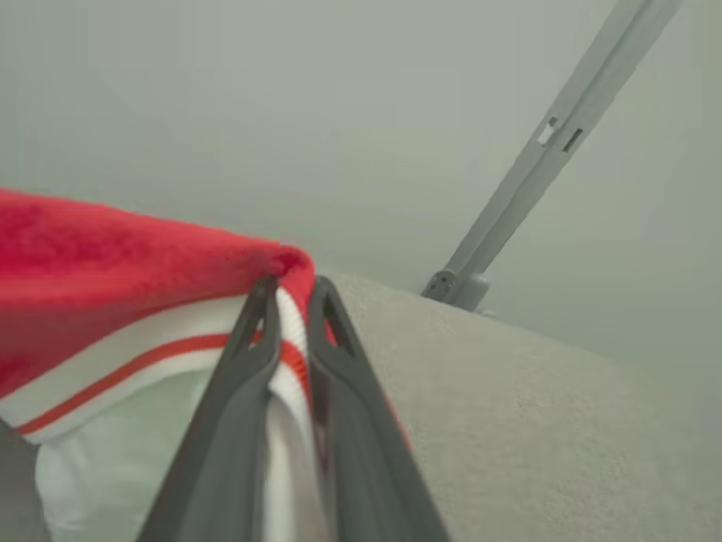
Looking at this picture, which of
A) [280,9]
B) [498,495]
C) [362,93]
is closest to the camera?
[498,495]

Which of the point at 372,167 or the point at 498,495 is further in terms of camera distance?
the point at 372,167

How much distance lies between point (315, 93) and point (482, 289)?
416 millimetres

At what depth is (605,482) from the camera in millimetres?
305

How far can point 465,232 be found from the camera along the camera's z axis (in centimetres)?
71.3

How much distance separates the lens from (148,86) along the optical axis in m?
0.55

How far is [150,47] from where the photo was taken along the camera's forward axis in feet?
1.72

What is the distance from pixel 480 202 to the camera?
2.246 ft

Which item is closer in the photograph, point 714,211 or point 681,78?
point 681,78

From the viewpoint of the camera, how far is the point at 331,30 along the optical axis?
53.5 cm

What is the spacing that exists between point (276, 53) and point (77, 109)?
290 millimetres

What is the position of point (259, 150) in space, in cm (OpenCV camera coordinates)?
(-14.1, -17.1, 61.5)

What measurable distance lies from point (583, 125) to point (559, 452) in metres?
0.47

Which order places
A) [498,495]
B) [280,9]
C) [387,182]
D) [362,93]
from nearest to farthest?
[498,495] → [280,9] → [362,93] → [387,182]

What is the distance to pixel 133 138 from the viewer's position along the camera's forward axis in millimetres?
590

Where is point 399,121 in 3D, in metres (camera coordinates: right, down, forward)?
(0.050, -0.198, 0.606)

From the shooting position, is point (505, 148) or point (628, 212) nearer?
point (505, 148)

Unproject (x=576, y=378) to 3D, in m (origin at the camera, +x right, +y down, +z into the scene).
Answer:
(0.173, 0.087, 0.397)

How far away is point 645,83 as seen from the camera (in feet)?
2.01

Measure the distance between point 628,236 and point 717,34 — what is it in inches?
11.00

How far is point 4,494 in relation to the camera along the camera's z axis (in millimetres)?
153

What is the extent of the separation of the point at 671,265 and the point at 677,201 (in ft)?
0.37

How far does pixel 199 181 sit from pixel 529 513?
0.56 m
